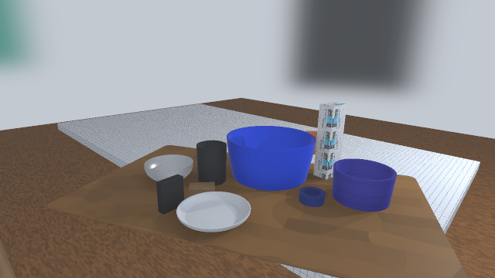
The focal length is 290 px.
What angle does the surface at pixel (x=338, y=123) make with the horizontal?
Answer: 90 deg.
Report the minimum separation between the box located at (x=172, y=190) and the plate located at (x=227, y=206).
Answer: 0.008 m.
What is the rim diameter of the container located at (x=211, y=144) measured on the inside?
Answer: 0.060 m.
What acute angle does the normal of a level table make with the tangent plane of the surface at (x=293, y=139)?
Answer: 7 deg.
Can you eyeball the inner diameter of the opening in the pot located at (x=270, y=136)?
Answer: 0.198 m.
